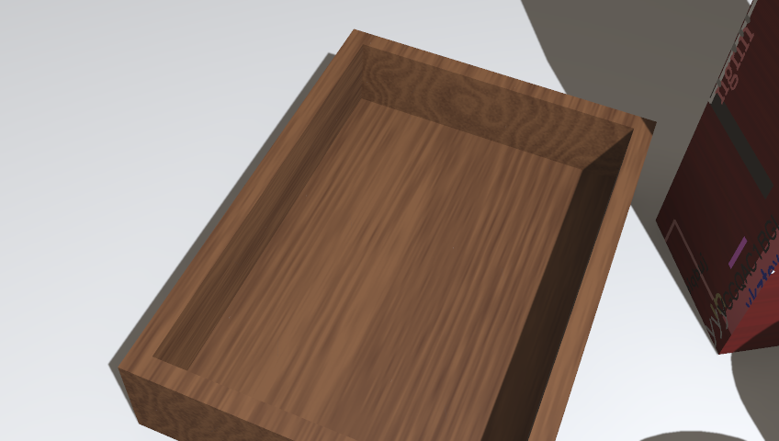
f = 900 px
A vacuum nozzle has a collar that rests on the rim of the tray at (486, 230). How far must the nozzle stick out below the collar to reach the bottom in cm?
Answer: 3
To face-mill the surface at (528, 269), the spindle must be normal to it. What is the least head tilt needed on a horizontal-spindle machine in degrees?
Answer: 90
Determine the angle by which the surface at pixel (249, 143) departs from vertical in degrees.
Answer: 90
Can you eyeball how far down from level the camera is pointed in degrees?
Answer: 51
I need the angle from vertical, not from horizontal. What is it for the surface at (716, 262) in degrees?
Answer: 0
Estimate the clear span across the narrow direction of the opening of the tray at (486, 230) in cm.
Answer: 11
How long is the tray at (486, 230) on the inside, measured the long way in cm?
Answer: 16
